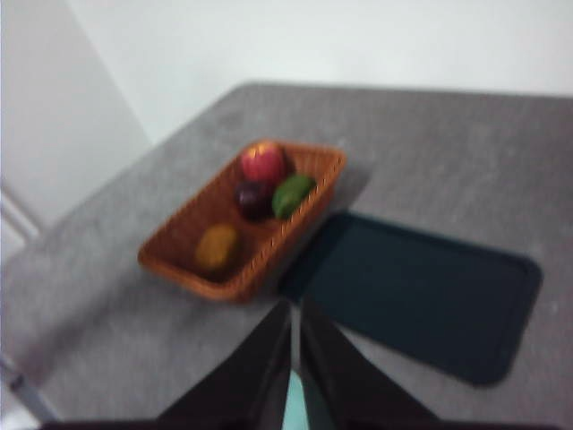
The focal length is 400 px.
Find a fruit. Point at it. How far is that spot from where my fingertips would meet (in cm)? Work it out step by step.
Where the fingertips would meet: pixel (296, 310), depth ~ 12.3 cm
Fruit: pixel (293, 190), depth ~ 56.1 cm
Ahead = object depth - fingertip depth = 56.1 - 12.3 = 43.8 cm
Right of the fingertips ~ -0.2 cm
Down from the fingertips ~ -6.2 cm
Straight-line distance = sqrt(ahead**2 + right**2 + down**2) = sqrt(43.8**2 + (-0.2)**2 + (-6.2)**2) = 44.2 cm
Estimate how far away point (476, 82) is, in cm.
72.3
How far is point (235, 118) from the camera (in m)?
0.91
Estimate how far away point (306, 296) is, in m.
0.49
